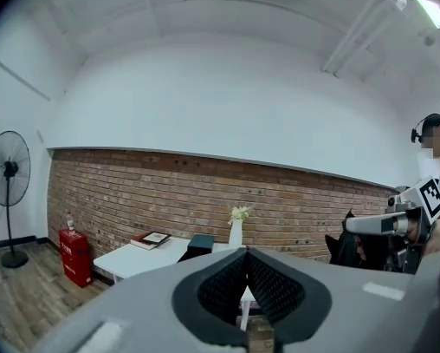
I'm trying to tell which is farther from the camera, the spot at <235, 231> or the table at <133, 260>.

spot at <235, 231>

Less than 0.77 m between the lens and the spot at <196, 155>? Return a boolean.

false

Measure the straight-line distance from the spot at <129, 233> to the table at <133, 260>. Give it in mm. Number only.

638

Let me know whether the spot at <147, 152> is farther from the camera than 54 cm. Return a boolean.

true

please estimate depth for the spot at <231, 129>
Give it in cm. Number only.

100.2

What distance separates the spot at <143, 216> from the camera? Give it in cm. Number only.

109.3

